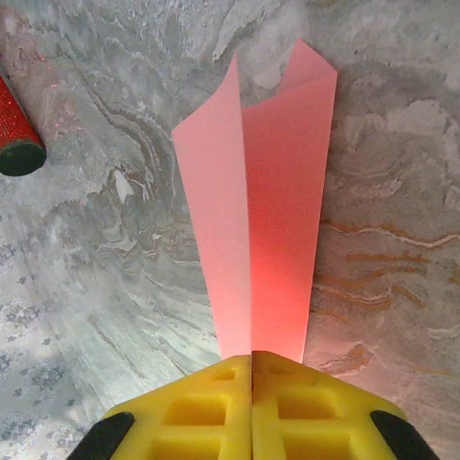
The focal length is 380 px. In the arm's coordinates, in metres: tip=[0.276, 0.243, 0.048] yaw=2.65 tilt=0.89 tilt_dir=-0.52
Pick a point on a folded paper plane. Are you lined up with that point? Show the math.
Folded paper plane: pixel (266, 212)
Spot straight below the gripper: (336, 319)
Offset right in the picture ≈ -0.028 m
Offset up in the picture ≈ 0.027 m
Picture right, in the arm's axes = (cos(yaw), sin(yaw)) = (cos(2.65), sin(2.65)) = (-0.882, 0.472)
Picture up, in the arm's axes = (-sin(yaw), cos(yaw)) = (-0.472, -0.882)
Move = offset right × picture right + offset up × picture up = -0.028 × (-0.882, 0.472) + 0.027 × (-0.472, -0.882) = (0.012, -0.037) m
Goal = tip + move = (0.276, 0.243) + (0.012, -0.037) = (0.288, 0.206) m
Length of the move = √(0.012² + (-0.037)²) = 0.039 m
Lined up (within 0.02 m)? 0.039 ≥ 0.02, so no
